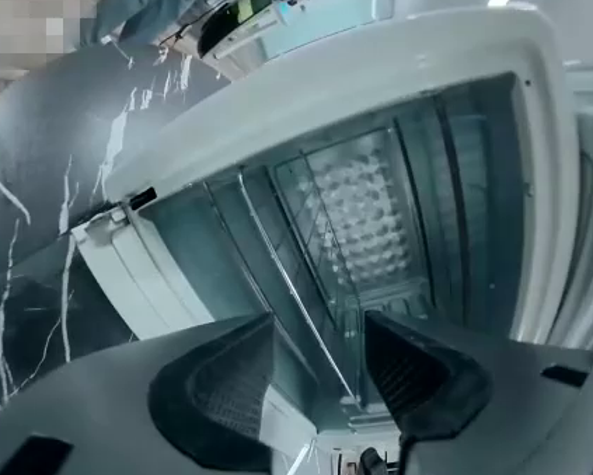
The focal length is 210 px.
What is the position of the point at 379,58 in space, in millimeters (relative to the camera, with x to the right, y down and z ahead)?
(27, -62, 54)

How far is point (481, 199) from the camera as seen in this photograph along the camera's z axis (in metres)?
0.110

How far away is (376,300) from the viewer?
1.257 feet

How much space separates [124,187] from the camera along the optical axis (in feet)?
0.336

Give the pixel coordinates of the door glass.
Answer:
(288, 278)

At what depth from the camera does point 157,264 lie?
12.6 cm

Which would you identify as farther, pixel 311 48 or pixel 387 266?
pixel 387 266

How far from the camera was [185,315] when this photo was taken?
0.136m

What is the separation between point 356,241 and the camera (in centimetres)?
35.5

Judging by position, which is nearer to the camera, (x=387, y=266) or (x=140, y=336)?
(x=140, y=336)

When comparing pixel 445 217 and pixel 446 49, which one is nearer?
pixel 446 49

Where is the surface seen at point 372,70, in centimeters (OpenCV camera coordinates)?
(2.5, -5.8, 5.7)

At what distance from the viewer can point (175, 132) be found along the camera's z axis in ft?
0.264

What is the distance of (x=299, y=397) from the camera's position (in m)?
0.227

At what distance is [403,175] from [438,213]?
3.26 inches

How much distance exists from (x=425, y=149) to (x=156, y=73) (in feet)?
1.055

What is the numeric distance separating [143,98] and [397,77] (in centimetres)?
22.5

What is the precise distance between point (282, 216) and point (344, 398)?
0.891 ft
